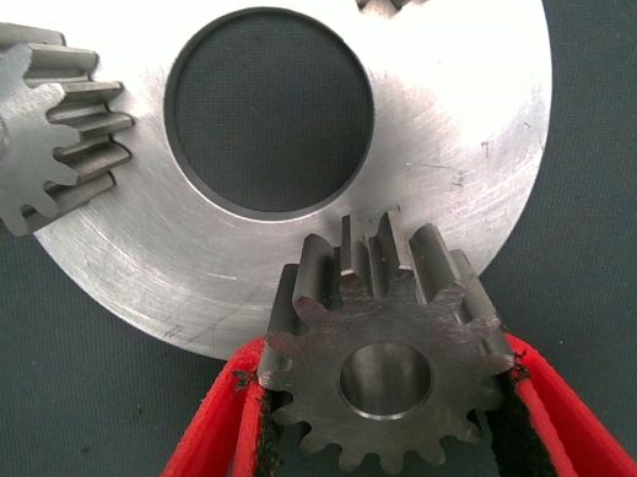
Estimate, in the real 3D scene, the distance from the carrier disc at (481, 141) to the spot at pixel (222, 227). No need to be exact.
71 millimetres
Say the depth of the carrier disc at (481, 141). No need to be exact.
119 millimetres
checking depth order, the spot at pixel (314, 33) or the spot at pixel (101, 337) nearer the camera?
The spot at pixel (314, 33)
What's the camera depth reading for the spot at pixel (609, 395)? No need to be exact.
151 millimetres
